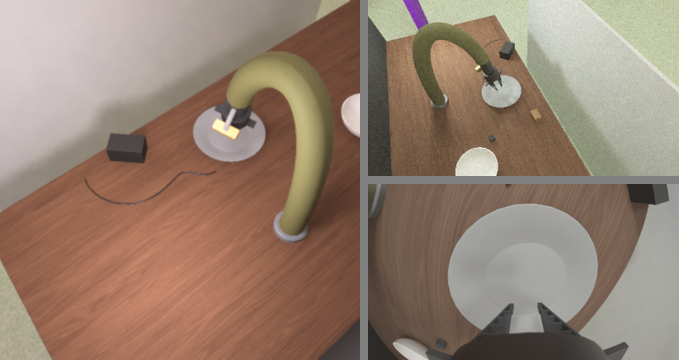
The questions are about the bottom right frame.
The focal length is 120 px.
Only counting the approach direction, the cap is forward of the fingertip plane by 47 millimeters.
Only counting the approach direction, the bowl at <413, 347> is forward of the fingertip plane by 13 millimeters.
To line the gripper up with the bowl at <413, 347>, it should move 304 millimeters to the left and 172 millimeters down.
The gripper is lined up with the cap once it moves 207 millimeters to the left and 152 millimeters down.
